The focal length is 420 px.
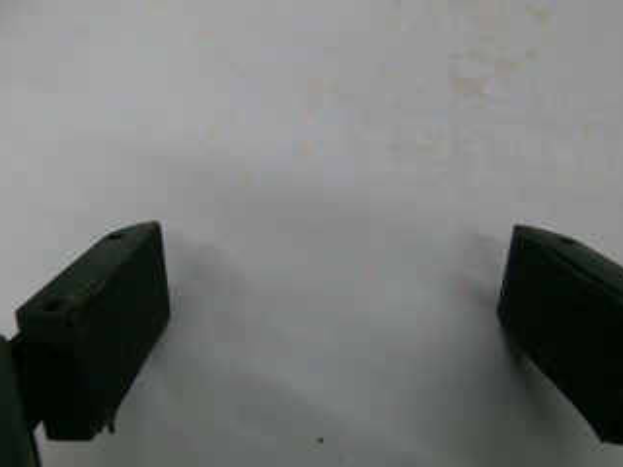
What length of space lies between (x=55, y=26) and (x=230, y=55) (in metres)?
0.064

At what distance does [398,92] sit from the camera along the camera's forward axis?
0.448 feet

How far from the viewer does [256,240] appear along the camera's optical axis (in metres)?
0.111

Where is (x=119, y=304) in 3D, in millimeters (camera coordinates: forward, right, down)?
(72, -33, 12)

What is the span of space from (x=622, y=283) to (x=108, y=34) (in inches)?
6.32

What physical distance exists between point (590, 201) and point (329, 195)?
73 millimetres

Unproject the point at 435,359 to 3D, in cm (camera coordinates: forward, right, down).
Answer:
(10.0, 2.9, 2.9)

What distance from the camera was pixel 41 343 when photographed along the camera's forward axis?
0.060 m

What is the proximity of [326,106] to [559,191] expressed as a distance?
72mm

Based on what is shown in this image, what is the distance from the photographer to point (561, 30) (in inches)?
6.01

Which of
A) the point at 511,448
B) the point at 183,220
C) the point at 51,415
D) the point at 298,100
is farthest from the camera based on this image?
the point at 298,100

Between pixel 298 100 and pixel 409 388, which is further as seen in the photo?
pixel 298 100

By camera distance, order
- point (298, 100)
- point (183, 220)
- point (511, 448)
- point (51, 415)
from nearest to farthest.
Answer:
point (51, 415) < point (511, 448) < point (183, 220) < point (298, 100)

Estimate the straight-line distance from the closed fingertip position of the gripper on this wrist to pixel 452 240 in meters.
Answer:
0.032

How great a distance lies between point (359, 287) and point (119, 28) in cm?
12.2

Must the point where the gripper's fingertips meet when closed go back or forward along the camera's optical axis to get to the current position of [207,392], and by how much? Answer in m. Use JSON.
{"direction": "back", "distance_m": 0.018}

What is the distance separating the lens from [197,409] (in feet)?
0.303

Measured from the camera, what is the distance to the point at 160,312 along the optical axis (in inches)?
3.50

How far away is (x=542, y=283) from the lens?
0.077 m

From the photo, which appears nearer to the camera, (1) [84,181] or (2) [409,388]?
(2) [409,388]

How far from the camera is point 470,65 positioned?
143mm

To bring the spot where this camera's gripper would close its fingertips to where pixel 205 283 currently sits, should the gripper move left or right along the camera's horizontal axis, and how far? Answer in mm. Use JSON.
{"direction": "left", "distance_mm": 32}

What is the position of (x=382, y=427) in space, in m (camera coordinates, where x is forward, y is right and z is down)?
(0.093, 0.015, 0.042)

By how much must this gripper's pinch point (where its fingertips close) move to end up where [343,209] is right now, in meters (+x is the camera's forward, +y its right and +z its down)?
(0.004, 0.003, -0.013)

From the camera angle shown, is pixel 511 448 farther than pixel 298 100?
No

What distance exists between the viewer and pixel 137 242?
79 mm

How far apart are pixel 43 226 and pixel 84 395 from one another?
0.066 m
